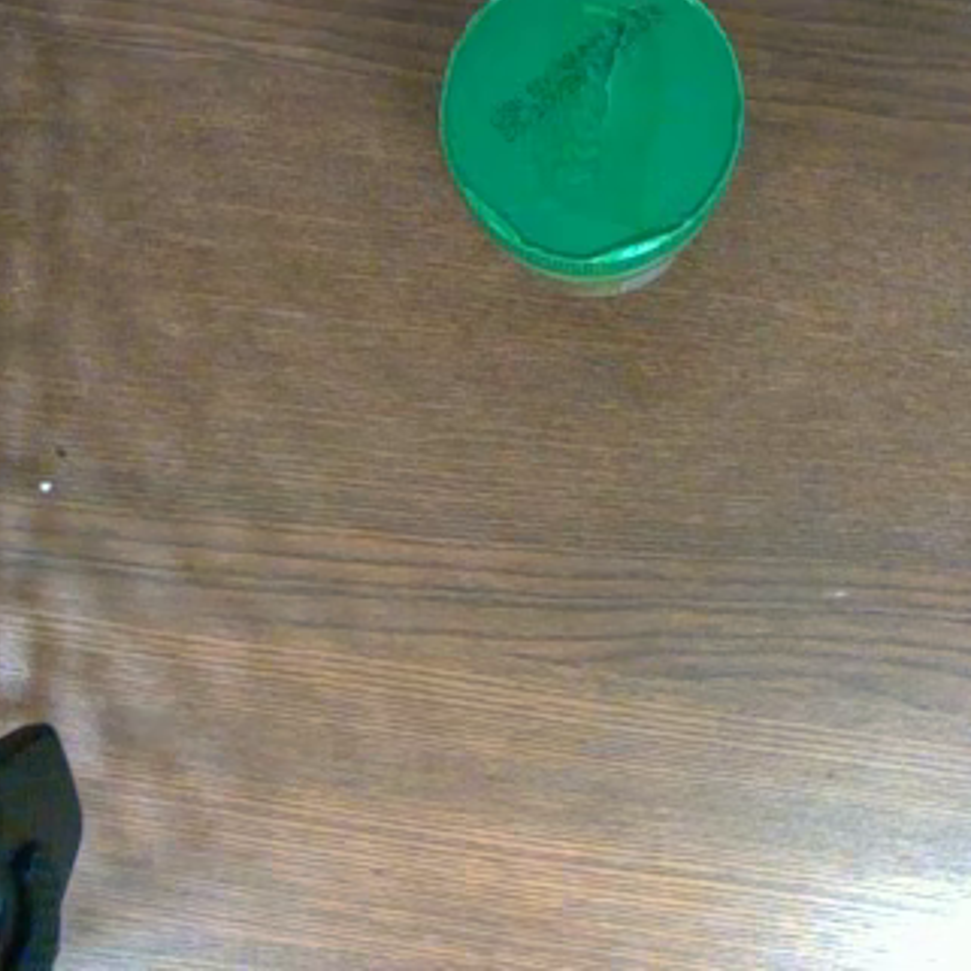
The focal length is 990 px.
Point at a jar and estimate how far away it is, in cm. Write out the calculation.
Pixel: (591, 119)
Endpoints: (467, 22), (714, 207)
Apparent span = sqrt((714 - 467)**2 + (207 - 22)**2) = 309 px
Actual span ~ 6.6 cm
Depth = focal length * actual span / apparent span = 990 * 6.6 / 309 = 21.1 cm
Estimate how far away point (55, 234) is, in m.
0.303
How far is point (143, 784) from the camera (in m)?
0.310
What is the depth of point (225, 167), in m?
0.300
